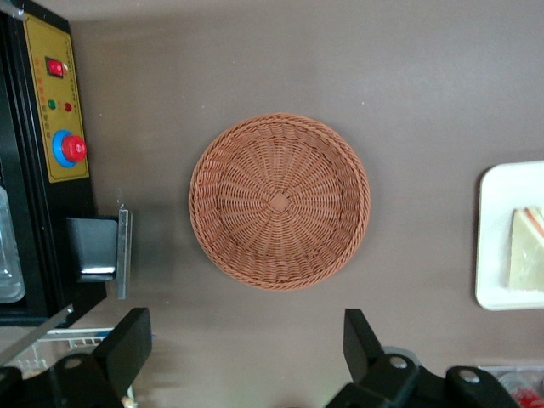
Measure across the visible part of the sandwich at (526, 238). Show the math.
True size ≈ 15.5 cm
Endpoints: (526, 207), (526, 291)
Apparent size = 291 − 207 = 84 px
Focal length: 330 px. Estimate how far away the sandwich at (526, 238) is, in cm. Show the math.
Distance from the camera = focal length × true size ÷ apparent size = 330 × 15.5 ÷ 84 = 60.9 cm
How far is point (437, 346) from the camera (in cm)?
63.5
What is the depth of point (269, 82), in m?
0.545
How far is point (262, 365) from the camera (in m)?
0.669
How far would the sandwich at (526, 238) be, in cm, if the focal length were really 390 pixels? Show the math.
Distance from the camera = focal length × true size ÷ apparent size = 390 × 15.5 ÷ 84 = 72.0 cm
